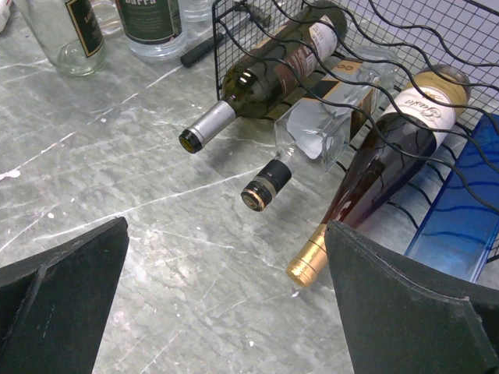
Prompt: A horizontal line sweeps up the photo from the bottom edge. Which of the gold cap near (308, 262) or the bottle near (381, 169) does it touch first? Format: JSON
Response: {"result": "the gold cap"}

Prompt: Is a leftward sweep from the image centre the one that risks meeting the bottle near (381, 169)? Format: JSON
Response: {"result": "no"}

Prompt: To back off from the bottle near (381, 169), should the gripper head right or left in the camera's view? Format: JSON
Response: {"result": "left"}

